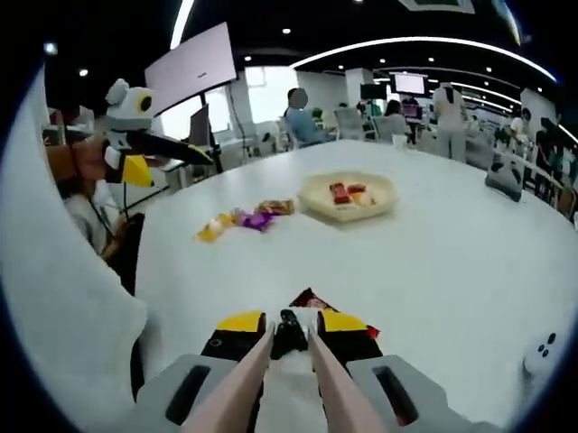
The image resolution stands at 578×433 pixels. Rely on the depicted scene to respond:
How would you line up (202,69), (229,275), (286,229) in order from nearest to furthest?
(229,275) < (286,229) < (202,69)

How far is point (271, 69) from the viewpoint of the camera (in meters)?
4.047

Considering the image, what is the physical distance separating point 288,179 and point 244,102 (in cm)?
482.2

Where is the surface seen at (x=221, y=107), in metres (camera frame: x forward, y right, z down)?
(3.932, -1.764, -2.890)

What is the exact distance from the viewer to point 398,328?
0.497 ft

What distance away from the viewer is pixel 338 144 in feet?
3.289

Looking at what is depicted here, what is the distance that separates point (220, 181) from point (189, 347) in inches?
24.22

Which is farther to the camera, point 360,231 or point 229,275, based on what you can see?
point 360,231

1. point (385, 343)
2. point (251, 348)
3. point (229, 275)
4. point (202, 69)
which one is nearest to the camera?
point (251, 348)

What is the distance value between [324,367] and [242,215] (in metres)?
0.346

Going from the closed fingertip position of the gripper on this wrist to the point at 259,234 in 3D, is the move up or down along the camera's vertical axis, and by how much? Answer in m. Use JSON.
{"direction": "up", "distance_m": 0.035}

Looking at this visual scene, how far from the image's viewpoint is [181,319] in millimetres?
192

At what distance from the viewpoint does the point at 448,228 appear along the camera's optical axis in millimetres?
262

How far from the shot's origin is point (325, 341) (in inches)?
2.75

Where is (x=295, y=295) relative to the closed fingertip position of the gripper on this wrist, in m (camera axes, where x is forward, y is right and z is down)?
(0.087, -0.007, 0.031)

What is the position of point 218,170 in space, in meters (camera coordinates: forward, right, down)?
(1.043, -0.437, -0.308)

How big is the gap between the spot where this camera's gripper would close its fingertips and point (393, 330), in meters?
0.109

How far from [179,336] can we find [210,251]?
0.165 metres

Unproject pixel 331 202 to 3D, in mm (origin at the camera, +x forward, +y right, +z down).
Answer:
(392, 83, -42)

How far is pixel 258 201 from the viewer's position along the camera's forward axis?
0.457 meters

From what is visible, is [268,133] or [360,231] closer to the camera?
[360,231]

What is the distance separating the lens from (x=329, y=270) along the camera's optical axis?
0.792 ft

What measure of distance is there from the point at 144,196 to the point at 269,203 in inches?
182.34

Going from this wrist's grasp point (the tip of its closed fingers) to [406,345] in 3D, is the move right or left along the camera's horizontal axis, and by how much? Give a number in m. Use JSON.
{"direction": "right", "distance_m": 0.100}

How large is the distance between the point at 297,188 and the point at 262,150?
15.147 feet

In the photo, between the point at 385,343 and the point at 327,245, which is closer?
the point at 385,343

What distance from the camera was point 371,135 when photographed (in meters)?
2.159
